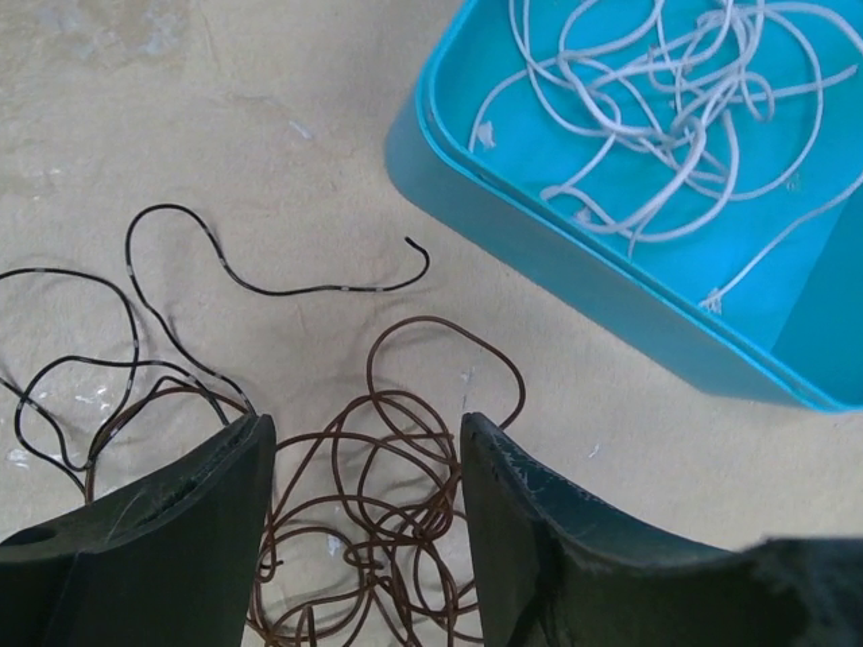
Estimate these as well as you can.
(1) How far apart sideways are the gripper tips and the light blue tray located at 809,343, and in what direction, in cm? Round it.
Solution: 17 centimetres right
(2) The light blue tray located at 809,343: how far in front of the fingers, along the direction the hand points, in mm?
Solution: 67 millimetres
